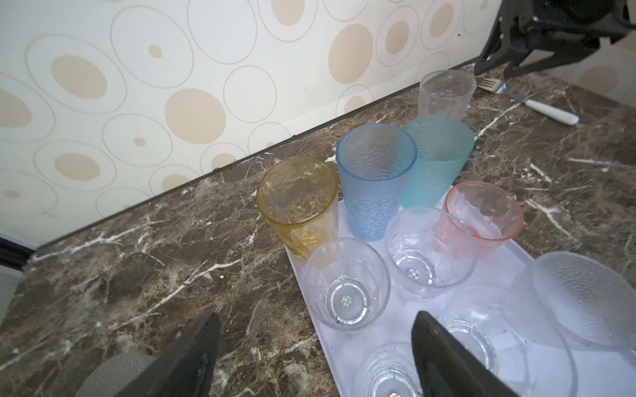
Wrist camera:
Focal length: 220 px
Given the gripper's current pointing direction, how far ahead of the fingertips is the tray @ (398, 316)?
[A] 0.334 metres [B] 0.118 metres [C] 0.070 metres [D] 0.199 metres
B
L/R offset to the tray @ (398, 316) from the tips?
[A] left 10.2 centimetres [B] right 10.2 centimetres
B
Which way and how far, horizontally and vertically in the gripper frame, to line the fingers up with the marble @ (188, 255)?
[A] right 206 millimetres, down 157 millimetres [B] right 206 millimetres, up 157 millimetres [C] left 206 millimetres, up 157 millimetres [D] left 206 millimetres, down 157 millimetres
D
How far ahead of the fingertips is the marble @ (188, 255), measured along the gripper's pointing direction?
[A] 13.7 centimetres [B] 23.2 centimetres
B
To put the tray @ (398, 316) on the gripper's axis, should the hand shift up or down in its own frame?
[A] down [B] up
A
